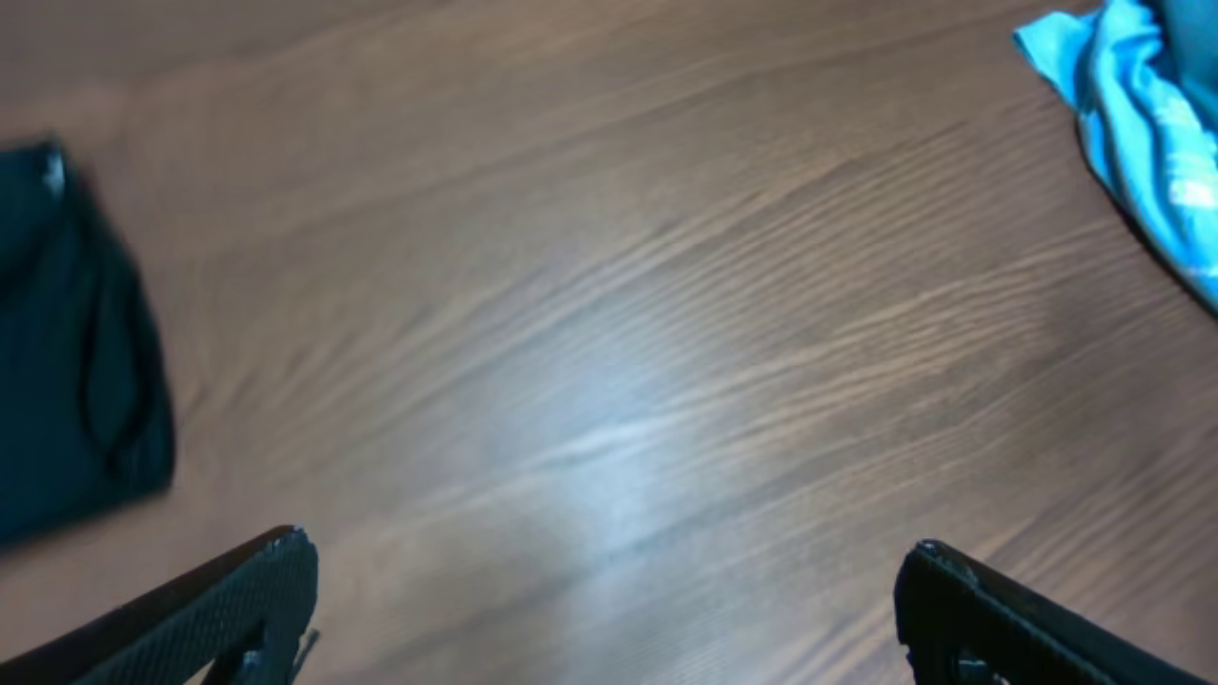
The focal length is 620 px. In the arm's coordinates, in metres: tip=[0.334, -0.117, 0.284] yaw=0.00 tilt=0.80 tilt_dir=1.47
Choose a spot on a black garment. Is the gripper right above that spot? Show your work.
Black garment: pixel (86, 417)
Where the gripper would land: (560, 559)
Error right in the image ≈ -0.257 m
Error up in the image ≈ 0.069 m
Image right, in the arm's axes = (cos(yaw), sin(yaw)) = (cos(0.00), sin(0.00)) = (1.000, 0.000)
Image up, in the arm's axes = (-sin(yaw), cos(yaw)) = (0.000, 1.000)
Move = error right · image right + error up · image up = -0.257 · (1.000, 0.000) + 0.069 · (0.000, 1.000) = (-0.257, 0.069) m
Goal = tip + move = (0.334, -0.117) + (-0.257, 0.069) = (0.077, -0.048) m
Length of the move = √((-0.257)² + 0.069²) = 0.266 m
Lined up (within 0.02 m)? 0.266 ≥ 0.02, so no
